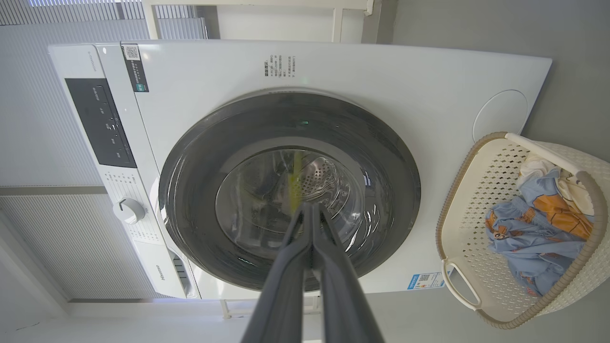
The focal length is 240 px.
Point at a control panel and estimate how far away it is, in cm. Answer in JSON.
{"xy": [100, 124], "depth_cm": 37.4}
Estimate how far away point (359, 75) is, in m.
0.360
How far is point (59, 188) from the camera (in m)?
1.241
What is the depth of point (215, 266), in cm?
49.1
